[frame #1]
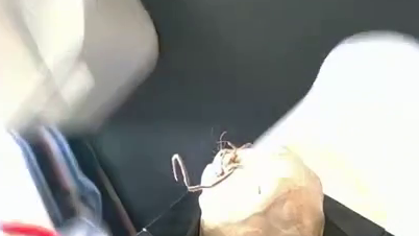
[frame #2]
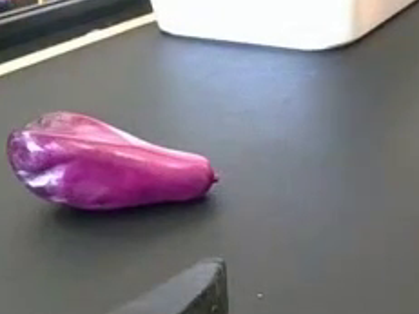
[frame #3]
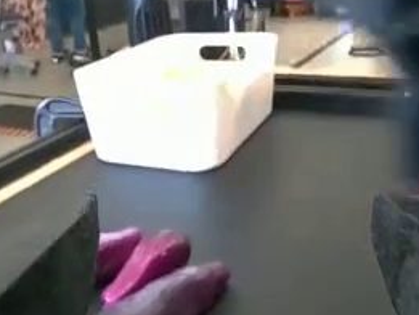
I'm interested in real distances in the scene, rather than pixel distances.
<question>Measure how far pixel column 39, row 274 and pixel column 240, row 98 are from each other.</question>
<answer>around 16 in</answer>
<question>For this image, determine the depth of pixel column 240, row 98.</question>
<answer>around 18 in</answer>
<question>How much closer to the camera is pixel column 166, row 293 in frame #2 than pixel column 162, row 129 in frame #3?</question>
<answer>13 in</answer>
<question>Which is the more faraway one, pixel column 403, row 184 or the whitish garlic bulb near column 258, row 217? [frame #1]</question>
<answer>pixel column 403, row 184</answer>
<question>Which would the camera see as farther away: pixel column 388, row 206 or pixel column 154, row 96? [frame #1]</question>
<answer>pixel column 154, row 96</answer>
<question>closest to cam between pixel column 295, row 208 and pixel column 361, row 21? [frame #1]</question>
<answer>pixel column 295, row 208</answer>
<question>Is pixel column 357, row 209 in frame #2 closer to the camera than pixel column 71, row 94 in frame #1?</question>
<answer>yes</answer>
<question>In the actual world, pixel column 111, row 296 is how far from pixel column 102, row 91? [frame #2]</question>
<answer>around 7 in</answer>
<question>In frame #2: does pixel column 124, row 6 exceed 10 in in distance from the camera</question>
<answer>yes</answer>
